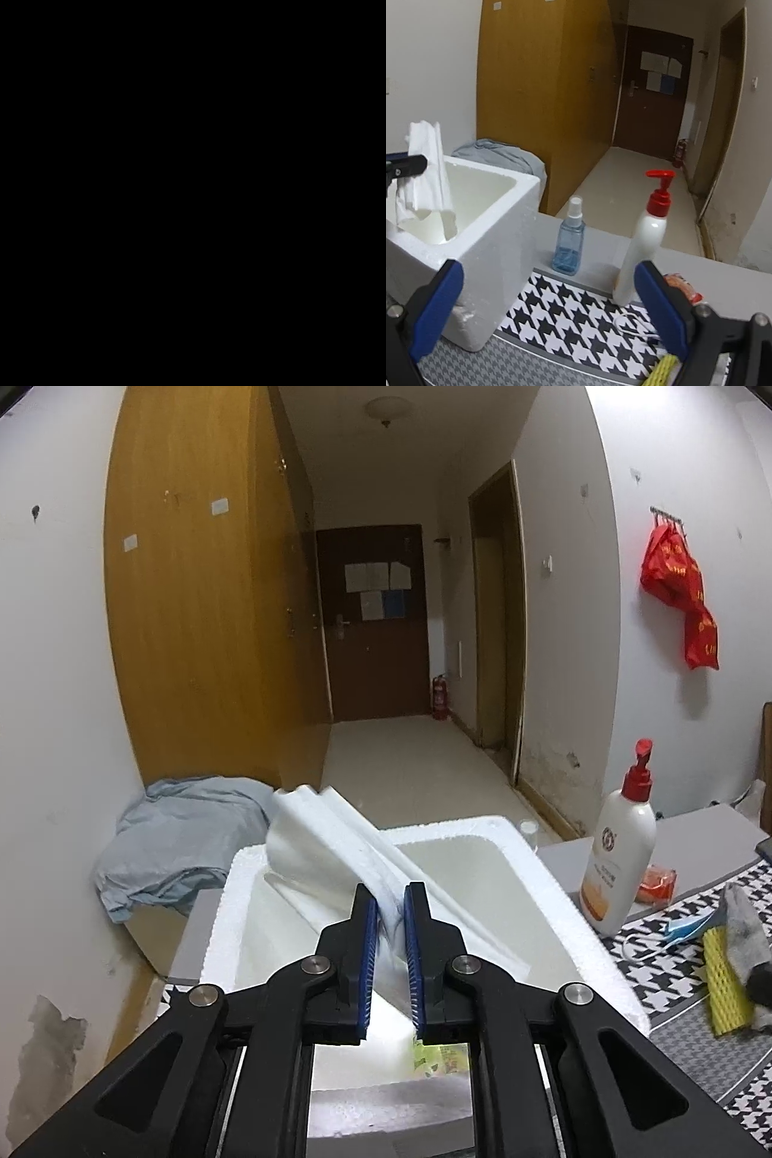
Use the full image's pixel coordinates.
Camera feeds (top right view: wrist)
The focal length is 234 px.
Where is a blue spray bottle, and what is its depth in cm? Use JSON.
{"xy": [569, 240], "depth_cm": 33.0}
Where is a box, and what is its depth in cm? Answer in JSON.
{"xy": [510, 228], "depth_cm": 23.3}
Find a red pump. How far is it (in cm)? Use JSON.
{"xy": [659, 203], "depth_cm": 24.5}
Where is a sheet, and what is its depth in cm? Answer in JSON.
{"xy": [438, 186], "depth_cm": 19.3}
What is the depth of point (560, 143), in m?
1.504
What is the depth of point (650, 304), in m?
0.089
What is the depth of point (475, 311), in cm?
19.7
